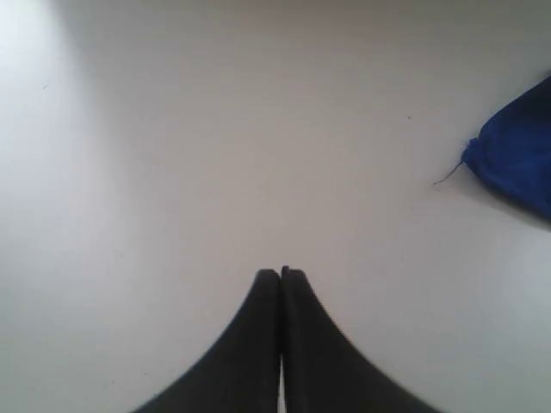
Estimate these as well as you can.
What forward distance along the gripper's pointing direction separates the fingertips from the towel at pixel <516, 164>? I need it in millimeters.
210mm
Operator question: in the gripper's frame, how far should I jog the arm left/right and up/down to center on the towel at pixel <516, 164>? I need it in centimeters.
Right 18.3cm, then down 2.6cm
